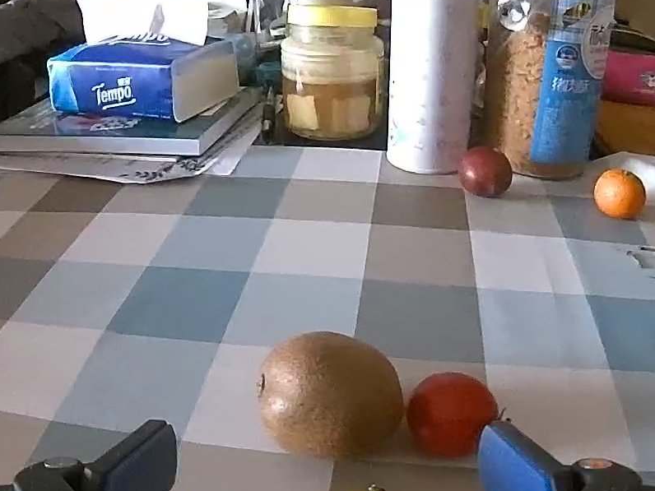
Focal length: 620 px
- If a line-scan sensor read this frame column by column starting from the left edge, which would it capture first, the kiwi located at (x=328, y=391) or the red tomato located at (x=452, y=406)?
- the kiwi
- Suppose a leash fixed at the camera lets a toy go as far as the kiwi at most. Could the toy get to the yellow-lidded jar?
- no
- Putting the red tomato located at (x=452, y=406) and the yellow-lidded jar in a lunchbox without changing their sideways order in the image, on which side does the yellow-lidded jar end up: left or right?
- left
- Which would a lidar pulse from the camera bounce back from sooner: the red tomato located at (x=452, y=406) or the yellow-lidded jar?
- the red tomato
